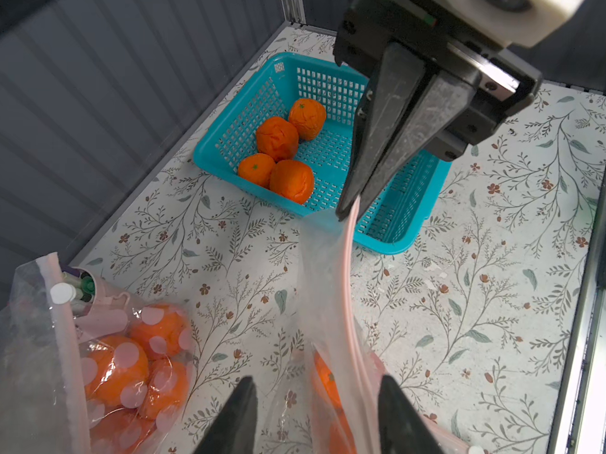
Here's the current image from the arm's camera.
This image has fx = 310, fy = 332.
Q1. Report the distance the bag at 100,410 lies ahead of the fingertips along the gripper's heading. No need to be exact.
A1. 13 centimetres.

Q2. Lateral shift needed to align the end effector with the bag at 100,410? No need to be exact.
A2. Left 22 centimetres.

